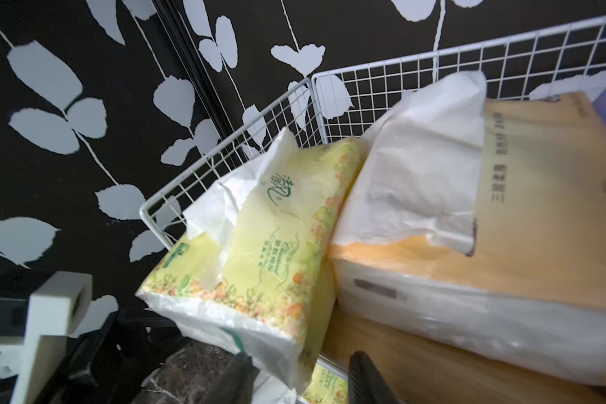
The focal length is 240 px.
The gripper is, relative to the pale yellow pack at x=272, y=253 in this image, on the right.
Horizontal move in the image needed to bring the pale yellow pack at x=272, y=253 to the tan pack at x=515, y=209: right.
